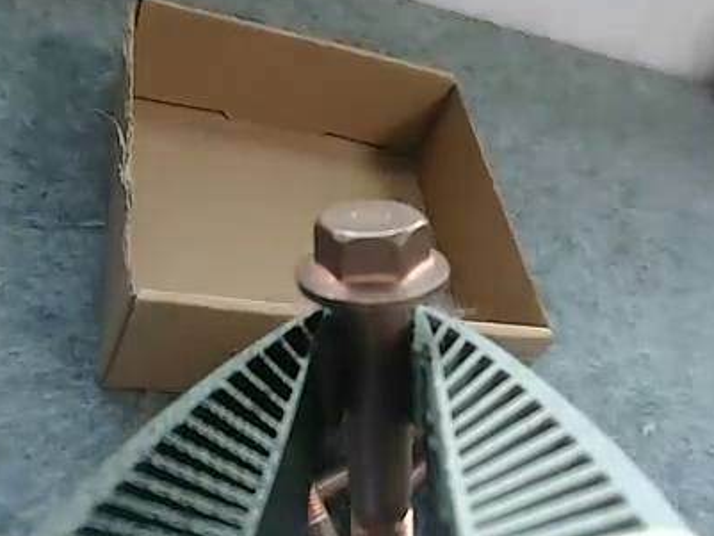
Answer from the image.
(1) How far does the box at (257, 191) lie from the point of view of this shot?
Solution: approx. 35.6 cm
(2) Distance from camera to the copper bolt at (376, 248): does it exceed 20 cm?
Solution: nope
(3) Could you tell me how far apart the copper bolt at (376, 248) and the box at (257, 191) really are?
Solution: approx. 24.9 cm
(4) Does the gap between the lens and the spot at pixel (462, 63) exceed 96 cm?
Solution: nope
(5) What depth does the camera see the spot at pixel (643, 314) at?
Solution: approx. 42.1 cm
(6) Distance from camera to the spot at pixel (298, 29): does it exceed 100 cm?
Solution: nope
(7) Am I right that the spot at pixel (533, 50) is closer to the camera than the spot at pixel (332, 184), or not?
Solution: nope
